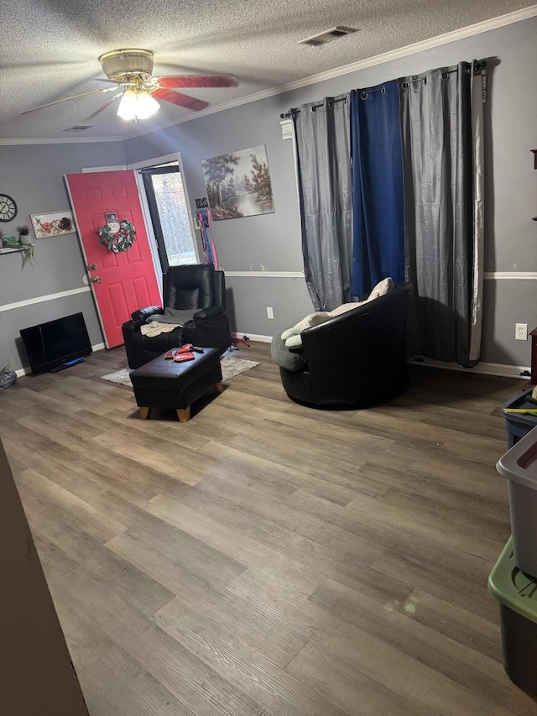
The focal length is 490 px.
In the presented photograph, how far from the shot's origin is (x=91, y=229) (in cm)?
567

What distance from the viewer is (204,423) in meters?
3.65

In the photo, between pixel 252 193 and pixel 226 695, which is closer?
pixel 226 695

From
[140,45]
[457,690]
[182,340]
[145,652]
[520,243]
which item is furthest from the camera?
[182,340]

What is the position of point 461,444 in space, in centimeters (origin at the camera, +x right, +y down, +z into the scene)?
(114, 51, 290)

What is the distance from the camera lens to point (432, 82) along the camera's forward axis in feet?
11.1

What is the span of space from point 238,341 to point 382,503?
3.32 metres

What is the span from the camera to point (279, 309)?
5.11m

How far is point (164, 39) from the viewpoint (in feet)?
8.71

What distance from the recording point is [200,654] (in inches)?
71.2

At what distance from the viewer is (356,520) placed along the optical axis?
240cm

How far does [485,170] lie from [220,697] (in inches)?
136

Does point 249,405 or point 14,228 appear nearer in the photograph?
point 249,405

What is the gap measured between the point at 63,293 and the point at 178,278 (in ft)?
4.68

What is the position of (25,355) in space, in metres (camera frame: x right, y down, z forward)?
(-2.65, -0.03, 5.37)

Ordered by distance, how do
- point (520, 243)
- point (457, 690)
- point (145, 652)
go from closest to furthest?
point (457, 690)
point (145, 652)
point (520, 243)

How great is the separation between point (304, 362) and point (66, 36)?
232cm

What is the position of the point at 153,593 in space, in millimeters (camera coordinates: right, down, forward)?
(-499, 1019, 2125)

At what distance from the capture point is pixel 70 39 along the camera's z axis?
2.45m

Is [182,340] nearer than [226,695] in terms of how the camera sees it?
No

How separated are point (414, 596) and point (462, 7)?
3.07 metres

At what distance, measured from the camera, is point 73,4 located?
207 cm

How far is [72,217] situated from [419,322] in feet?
13.3
